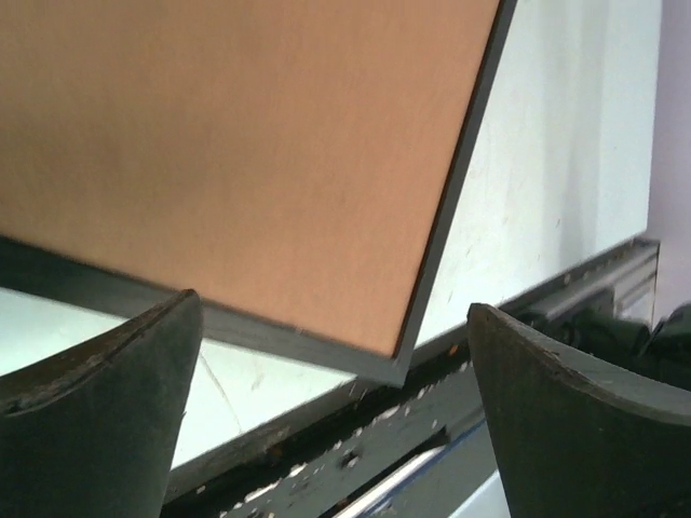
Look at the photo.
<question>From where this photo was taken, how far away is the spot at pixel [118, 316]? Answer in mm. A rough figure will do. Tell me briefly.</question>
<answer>Looks like 184 millimetres.</answer>
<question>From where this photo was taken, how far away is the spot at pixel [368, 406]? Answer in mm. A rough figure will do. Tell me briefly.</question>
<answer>Looks like 299 millimetres.</answer>
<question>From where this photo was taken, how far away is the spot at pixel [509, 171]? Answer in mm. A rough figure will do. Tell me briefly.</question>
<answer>Looks like 381 millimetres.</answer>
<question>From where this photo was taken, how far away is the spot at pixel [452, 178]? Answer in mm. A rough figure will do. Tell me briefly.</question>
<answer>Looks like 321 millimetres.</answer>
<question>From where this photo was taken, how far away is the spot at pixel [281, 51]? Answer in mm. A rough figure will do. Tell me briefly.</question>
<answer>Looks like 221 millimetres.</answer>
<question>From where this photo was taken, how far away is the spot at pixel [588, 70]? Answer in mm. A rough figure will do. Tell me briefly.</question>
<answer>Looks like 466 millimetres.</answer>
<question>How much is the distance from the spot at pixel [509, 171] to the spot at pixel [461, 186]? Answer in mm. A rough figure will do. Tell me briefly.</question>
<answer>approx 75 millimetres</answer>
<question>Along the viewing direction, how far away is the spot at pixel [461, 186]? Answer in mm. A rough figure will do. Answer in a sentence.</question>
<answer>The depth is 330 millimetres.</answer>
